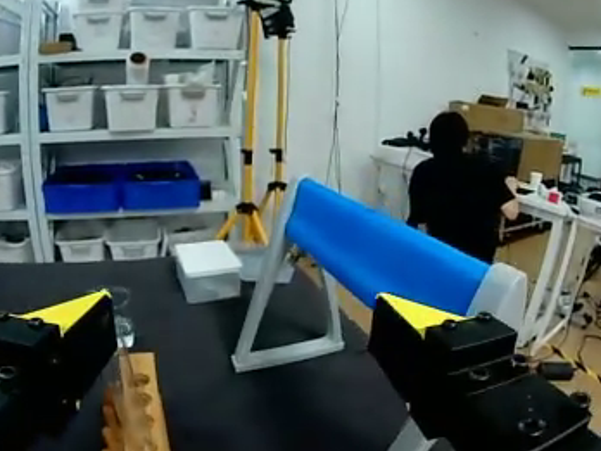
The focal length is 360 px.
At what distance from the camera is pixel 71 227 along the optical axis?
1.903m

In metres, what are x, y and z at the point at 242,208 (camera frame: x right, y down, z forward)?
(-0.303, -0.090, 1.899)

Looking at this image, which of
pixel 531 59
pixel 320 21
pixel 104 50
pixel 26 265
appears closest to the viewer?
pixel 26 265

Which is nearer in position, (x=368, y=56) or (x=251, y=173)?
(x=251, y=173)

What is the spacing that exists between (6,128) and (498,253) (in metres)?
3.513

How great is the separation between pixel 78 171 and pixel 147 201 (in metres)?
0.624

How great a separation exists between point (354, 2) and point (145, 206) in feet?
7.201

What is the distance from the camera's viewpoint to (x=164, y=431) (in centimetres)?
27.2

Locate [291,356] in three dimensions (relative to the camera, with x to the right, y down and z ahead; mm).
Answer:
(-9, 187, 497)

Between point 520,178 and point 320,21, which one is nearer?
point 320,21

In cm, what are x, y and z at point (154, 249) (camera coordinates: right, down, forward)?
(-81.8, 15.3, 195.2)

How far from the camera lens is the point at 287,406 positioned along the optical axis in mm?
417

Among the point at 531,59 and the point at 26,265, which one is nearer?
the point at 26,265

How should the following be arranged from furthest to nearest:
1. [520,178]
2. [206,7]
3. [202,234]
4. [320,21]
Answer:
[520,178]
[320,21]
[202,234]
[206,7]

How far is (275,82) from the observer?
235.4 centimetres

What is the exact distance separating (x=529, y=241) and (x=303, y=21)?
2.729 meters

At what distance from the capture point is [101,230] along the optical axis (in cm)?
197.3

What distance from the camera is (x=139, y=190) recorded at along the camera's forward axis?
5.583 ft

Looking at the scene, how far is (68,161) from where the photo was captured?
2002mm

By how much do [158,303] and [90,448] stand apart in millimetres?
335

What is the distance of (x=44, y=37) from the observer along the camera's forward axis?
1.509m

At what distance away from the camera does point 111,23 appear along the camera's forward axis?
1.498 m

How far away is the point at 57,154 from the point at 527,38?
16.685ft
